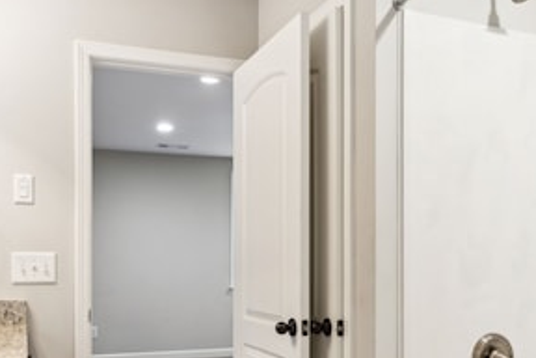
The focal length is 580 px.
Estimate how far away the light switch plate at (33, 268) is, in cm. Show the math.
Edge pixels: (10, 268), (57, 268)
True span ≈ 19.7 cm
Span in the image = 57 - 10 = 47 px
Distance = focal length * true span / span in the image = 580 * 19.7 / 47 = 243.1 cm
